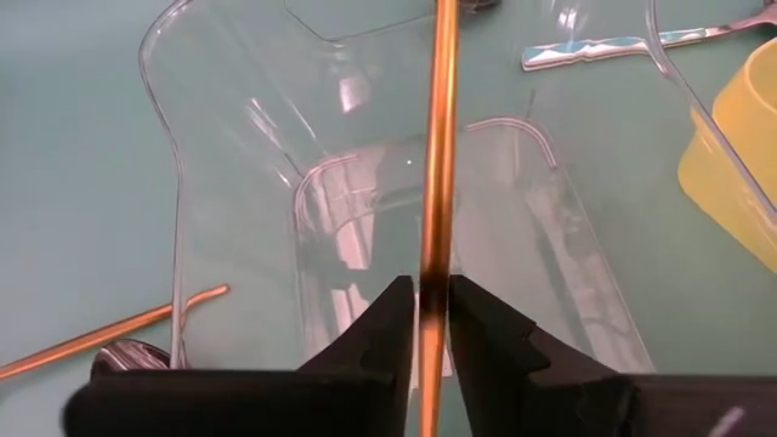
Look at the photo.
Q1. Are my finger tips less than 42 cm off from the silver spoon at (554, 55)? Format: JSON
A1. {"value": true}

